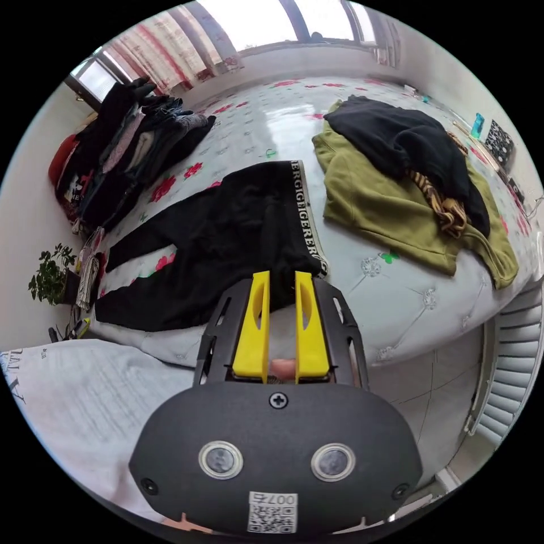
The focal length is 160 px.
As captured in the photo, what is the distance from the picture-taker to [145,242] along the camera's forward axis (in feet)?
1.169

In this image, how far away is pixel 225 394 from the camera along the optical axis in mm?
45

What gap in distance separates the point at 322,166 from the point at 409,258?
0.236m

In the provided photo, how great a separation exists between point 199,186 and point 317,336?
0.465 meters

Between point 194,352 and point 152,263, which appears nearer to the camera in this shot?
point 194,352

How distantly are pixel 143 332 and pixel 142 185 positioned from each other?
2.096 feet

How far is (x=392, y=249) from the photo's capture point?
7.77 inches

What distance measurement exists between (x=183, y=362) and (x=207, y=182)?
1.406 ft

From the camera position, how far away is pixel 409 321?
0.555ft

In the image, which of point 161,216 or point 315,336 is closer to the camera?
point 315,336

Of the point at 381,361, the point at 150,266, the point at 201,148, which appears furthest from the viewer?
the point at 201,148

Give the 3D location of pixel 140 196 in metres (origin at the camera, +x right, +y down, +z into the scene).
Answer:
(-0.589, -0.355, 0.503)

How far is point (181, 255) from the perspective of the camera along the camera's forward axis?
0.276 meters

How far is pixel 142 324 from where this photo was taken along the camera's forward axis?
286 mm

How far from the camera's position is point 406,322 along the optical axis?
0.560 ft

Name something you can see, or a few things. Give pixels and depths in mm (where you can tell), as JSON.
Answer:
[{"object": "olive garment", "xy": [396, 209], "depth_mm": 194}, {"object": "pants", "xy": [226, 238]}, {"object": "lettered waistband", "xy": [309, 221]}]

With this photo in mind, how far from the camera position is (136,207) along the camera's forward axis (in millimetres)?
481

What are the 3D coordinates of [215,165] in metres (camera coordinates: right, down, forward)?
(-0.170, -0.327, 0.381)
